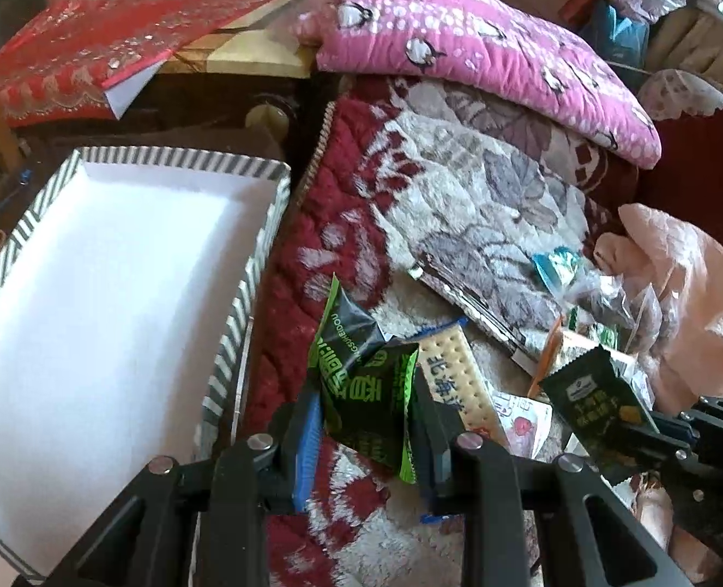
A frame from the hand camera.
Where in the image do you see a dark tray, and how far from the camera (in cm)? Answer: No dark tray in view, so I can't say.
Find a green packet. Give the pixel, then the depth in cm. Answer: (367, 386), 9.9 cm
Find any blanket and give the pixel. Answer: (476, 206)
